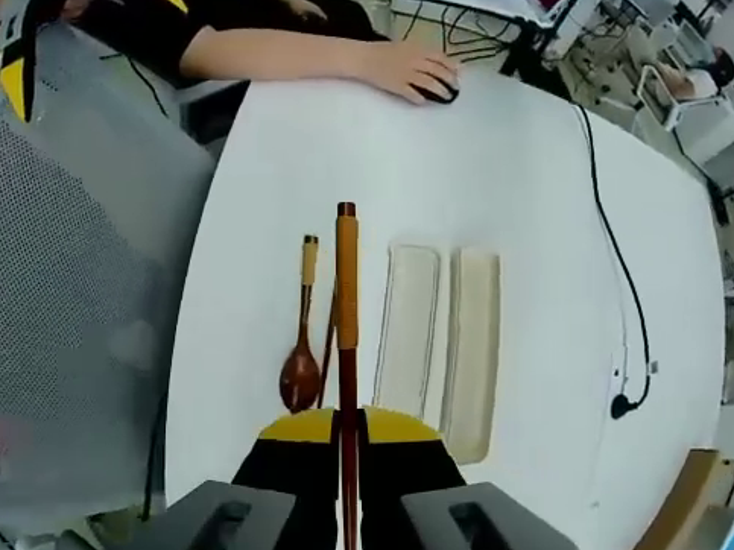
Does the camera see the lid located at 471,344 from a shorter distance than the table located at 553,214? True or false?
True

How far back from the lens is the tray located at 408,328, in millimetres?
About 335 millimetres

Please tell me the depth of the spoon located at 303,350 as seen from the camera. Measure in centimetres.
About 31.0 centimetres

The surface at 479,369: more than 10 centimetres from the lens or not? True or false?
True

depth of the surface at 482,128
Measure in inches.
About 16.3 inches

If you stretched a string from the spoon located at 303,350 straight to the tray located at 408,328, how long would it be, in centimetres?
About 11.1 centimetres

